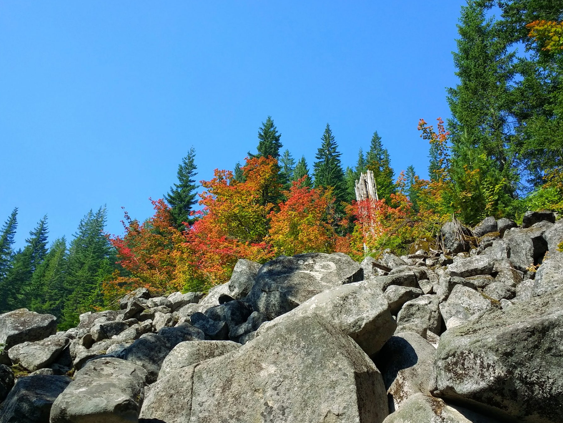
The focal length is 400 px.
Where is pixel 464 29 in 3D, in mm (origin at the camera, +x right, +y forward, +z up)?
(11756, 26113, 11627)

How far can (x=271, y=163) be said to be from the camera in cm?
2489

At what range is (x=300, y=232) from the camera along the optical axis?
52.7 feet

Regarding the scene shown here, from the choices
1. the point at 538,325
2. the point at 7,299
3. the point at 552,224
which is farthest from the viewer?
the point at 7,299

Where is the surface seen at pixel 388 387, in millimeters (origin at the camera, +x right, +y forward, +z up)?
(1292, 4888, -2124)

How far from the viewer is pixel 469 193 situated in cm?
1436

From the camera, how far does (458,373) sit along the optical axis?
3.62 metres

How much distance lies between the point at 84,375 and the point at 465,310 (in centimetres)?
610

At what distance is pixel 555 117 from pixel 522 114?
433 cm

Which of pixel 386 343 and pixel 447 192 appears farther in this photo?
pixel 447 192

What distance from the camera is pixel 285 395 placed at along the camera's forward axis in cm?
411

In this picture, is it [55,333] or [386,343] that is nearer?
[386,343]

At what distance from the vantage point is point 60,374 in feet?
34.0

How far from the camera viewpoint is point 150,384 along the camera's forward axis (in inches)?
234

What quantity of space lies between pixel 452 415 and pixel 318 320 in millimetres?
1536

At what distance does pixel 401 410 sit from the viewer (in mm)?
4064

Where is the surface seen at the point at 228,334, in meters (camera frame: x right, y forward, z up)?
(-1.23, 9.36, -2.86)

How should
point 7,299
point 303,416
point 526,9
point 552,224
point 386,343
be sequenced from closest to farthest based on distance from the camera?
point 303,416 → point 386,343 → point 552,224 → point 526,9 → point 7,299

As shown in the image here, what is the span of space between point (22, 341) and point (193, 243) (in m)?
7.51

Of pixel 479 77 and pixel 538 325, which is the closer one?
pixel 538 325

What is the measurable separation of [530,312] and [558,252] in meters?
5.63

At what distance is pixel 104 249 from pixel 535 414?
173 feet

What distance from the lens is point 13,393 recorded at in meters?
6.32
